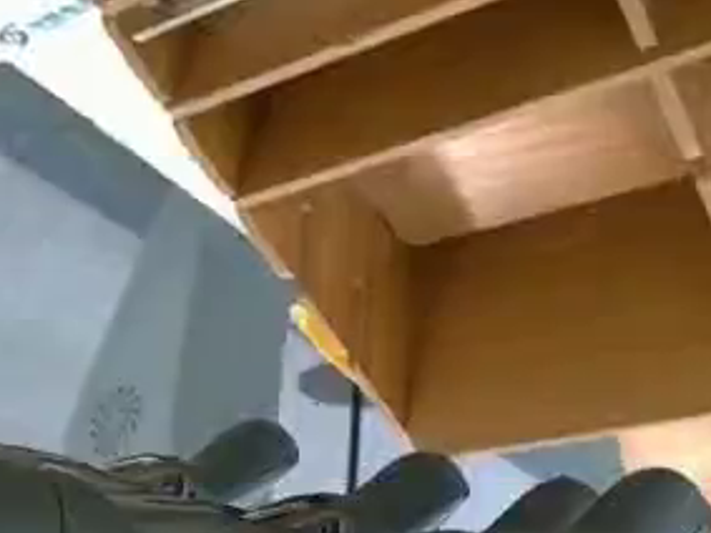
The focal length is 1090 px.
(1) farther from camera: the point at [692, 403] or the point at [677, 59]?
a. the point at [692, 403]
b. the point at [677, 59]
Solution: a
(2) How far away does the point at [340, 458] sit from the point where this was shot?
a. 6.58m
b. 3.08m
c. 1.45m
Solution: b
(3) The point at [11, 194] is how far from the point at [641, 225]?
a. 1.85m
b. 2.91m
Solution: a
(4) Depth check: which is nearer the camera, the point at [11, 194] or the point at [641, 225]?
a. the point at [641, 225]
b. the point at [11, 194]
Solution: a
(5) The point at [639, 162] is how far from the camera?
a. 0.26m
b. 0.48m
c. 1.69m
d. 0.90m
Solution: a
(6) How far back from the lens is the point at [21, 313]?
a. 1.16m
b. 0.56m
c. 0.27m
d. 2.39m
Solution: d
